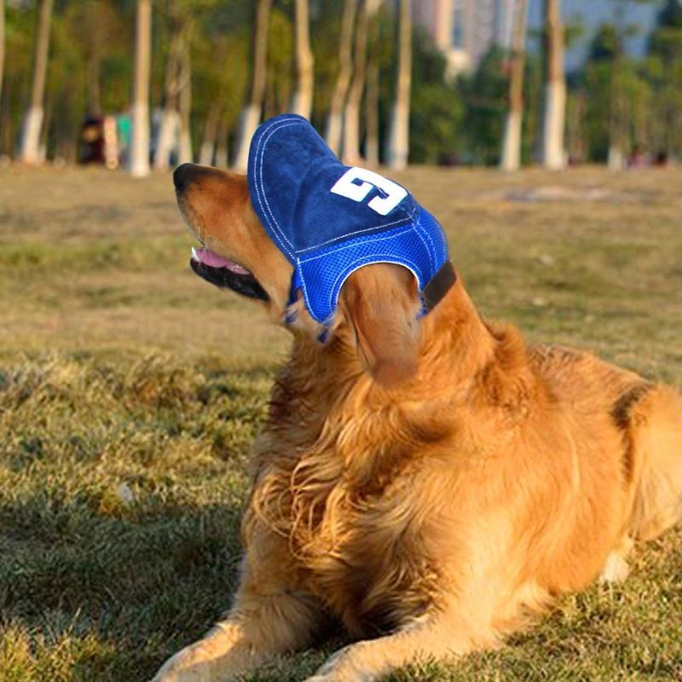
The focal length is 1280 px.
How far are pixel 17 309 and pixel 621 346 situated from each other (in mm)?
5409

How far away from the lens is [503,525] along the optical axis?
3928 millimetres

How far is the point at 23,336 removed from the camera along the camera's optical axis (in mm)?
9656

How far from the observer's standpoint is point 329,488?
3809 mm

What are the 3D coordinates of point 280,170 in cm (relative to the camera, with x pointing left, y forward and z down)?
(17, 357, -47)

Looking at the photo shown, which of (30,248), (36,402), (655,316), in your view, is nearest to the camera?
(36,402)

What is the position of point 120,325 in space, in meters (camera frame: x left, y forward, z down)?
(1.84, 10.67, -0.13)

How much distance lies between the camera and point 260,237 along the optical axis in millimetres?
3578

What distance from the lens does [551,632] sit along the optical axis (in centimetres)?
418

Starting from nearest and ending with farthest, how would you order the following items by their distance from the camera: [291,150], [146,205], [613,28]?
1. [291,150]
2. [146,205]
3. [613,28]

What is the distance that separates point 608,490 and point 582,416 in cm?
28

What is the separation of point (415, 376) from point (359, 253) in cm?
39

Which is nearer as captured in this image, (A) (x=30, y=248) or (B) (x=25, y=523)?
(B) (x=25, y=523)

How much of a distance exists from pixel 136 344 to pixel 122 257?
5.51 meters

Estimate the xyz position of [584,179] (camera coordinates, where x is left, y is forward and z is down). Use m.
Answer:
(-4.66, 24.50, -3.09)

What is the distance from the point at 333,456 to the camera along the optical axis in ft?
12.4

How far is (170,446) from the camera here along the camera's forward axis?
624cm

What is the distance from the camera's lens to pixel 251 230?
3582mm

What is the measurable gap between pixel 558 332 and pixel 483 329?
6807 mm

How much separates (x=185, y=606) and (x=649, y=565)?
71.7 inches

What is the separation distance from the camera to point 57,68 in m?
59.4

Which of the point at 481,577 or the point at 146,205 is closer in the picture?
the point at 481,577

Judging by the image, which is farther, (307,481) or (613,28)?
(613,28)
